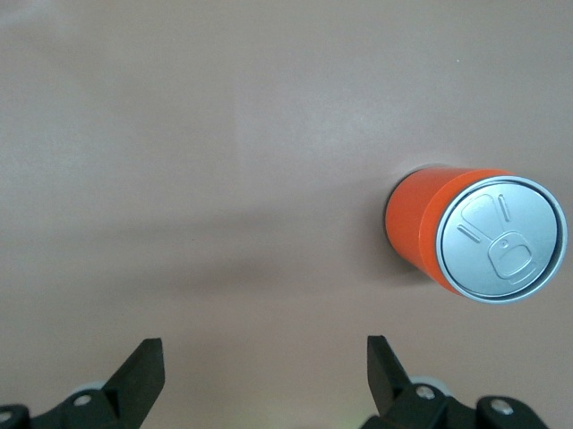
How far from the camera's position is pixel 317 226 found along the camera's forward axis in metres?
0.636

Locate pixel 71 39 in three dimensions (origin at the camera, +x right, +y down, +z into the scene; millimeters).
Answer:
(-370, -301, 584)

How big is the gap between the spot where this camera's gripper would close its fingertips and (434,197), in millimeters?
380

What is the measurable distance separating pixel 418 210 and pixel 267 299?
1.066ft

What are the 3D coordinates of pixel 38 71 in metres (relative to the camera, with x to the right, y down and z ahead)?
(-0.431, -0.249, 0.591)

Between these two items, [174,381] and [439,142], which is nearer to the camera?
[439,142]

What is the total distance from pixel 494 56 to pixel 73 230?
2.659 ft

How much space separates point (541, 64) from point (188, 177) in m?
0.646

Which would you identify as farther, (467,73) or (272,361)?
(272,361)

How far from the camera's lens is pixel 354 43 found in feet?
1.927

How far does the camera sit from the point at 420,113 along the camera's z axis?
60.5 cm

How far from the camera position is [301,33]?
1.918 ft

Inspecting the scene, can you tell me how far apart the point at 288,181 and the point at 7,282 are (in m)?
0.565

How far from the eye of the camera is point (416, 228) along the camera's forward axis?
1.606 ft

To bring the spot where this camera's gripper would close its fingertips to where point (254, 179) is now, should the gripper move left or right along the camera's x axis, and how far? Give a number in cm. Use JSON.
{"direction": "left", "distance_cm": 5.0}

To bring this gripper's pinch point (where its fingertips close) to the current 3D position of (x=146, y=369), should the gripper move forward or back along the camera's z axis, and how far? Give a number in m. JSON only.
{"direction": "back", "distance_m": 0.031}

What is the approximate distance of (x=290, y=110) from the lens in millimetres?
604

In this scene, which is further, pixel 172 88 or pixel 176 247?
pixel 176 247

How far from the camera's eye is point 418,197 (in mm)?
511

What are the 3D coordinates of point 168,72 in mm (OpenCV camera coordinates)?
(-207, -247, 593)

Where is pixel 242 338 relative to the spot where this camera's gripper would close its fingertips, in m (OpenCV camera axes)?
(-0.079, 0.177, 0.505)

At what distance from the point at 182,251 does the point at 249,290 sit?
145mm

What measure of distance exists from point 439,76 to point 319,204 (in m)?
0.304

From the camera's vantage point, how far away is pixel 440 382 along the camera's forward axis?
68.4cm

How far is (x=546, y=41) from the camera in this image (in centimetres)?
58.7
